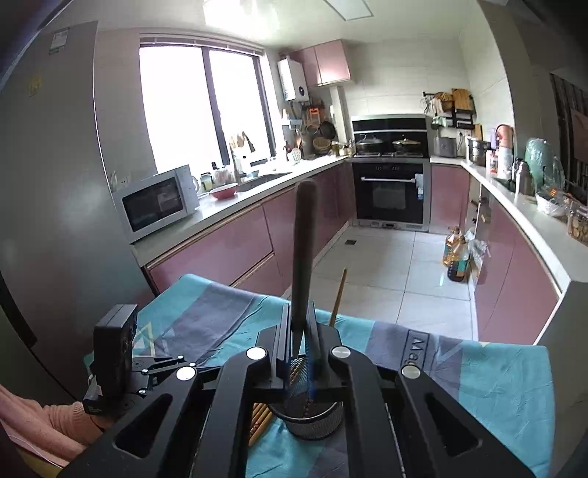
**Could you figure out which of the cup located at column 312, row 423 and the spot at column 469, row 278 is farther away?**
The spot at column 469, row 278

**The spot at column 230, row 146 or the spot at column 280, row 169, which one's closer?**
The spot at column 230, row 146

**The spot at column 433, row 295 vs the spot at column 365, row 96, which is nearer the lens?**
The spot at column 433, row 295

**The spot at column 382, row 151 is how far from the camera?**
2.09 m

**Camera-to-spot at column 416, row 143 range?**
1.87 m

